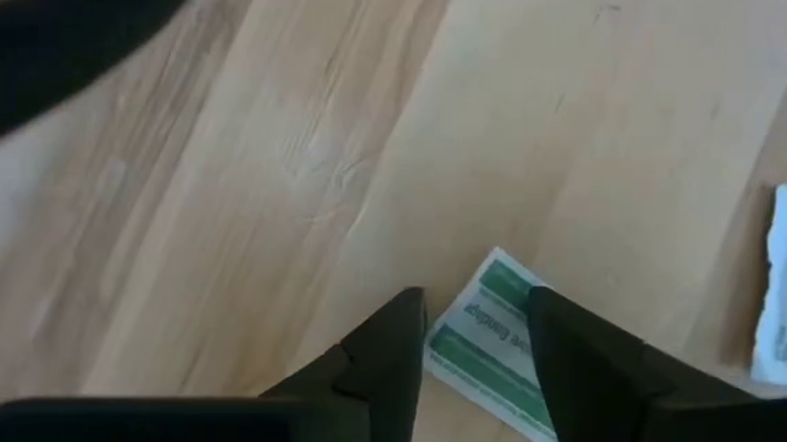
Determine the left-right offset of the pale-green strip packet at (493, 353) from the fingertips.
0.2 cm to the right.
